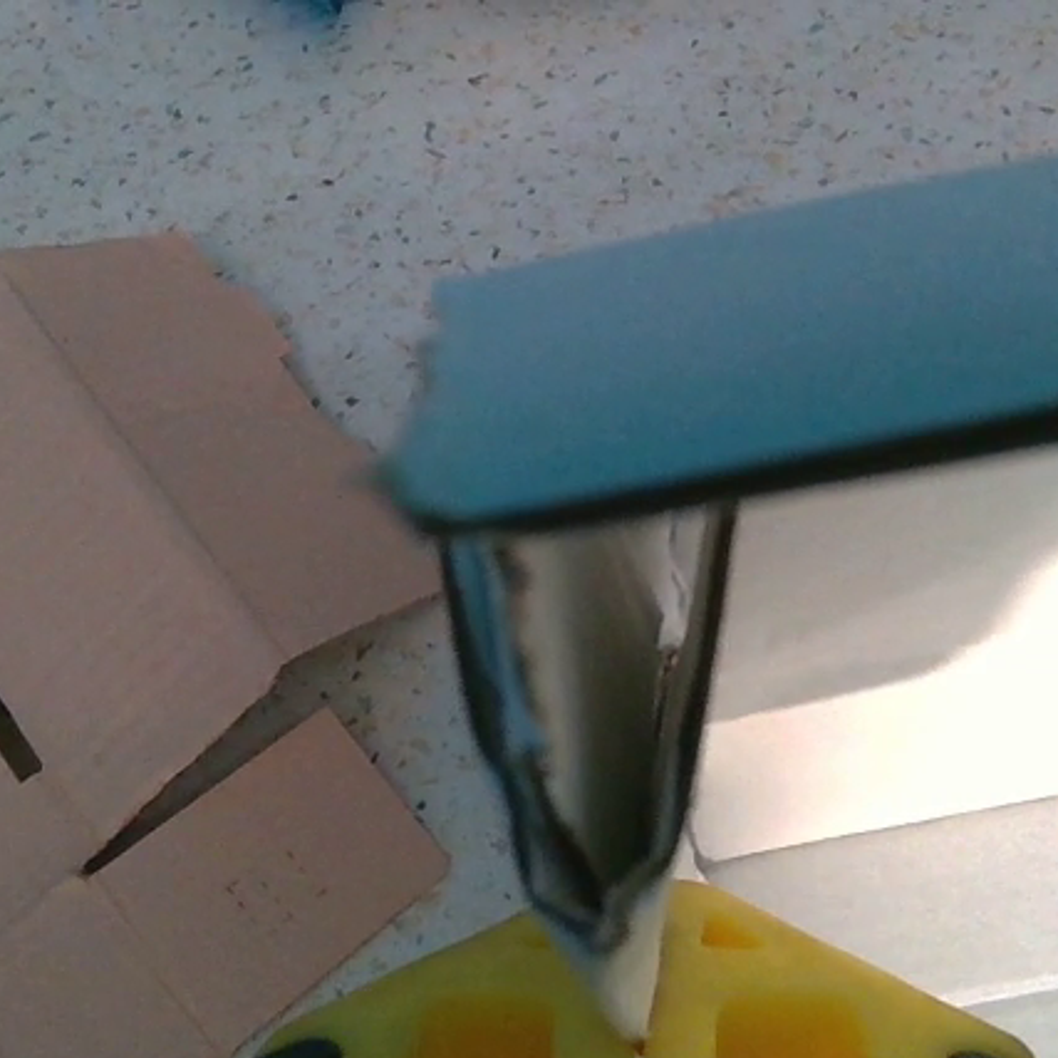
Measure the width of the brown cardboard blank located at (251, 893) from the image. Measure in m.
I'd say 0.044 m.
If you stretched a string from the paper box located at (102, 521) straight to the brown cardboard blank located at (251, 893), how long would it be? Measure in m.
Best guess: 0.066 m.
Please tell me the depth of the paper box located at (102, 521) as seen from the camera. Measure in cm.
About 15.8 cm.
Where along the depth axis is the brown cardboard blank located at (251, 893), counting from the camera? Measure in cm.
Approximately 15.4 cm.
